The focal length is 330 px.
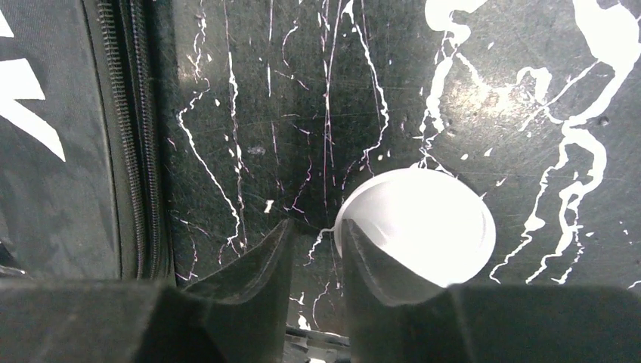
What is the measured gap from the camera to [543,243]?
0.448ft

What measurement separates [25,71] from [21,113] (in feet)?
0.073

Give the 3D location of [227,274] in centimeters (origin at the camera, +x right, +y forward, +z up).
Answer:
(-2.4, 8.5, -2.3)

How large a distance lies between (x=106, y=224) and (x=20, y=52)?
0.078 m

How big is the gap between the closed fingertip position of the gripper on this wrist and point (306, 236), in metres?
0.013

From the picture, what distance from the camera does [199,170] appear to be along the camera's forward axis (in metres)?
0.151

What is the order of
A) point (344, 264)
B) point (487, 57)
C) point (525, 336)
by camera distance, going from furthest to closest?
point (344, 264)
point (487, 57)
point (525, 336)

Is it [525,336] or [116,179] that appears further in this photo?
[116,179]

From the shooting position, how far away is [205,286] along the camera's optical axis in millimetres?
75

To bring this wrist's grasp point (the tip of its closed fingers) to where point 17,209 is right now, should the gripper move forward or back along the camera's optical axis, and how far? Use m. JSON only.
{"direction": "forward", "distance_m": 0.022}

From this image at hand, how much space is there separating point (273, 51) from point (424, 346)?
0.347ft

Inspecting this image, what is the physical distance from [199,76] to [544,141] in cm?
13.1

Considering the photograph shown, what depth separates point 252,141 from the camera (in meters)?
0.138

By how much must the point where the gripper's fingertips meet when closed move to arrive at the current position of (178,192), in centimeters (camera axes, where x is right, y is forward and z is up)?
(-6.9, 1.2, 1.6)

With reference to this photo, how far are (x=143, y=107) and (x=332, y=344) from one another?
0.563 ft

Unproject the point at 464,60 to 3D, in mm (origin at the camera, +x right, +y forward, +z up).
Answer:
(47, 107, 41)

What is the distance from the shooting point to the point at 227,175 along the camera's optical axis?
150 millimetres

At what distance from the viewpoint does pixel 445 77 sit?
110 millimetres

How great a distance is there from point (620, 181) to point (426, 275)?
82 mm

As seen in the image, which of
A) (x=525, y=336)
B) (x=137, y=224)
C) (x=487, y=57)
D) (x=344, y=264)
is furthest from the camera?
(x=137, y=224)

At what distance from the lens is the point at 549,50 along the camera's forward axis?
10.1 centimetres

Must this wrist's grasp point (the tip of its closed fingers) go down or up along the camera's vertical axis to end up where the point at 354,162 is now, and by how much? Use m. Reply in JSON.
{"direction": "up", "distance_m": 0.029}

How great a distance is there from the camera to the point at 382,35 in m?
0.107

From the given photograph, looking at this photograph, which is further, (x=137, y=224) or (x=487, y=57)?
(x=137, y=224)

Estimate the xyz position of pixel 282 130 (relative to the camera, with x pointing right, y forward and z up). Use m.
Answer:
(-0.016, 0.133, 0.022)

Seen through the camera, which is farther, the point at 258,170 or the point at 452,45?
the point at 258,170

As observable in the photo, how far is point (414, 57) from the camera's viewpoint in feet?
0.358
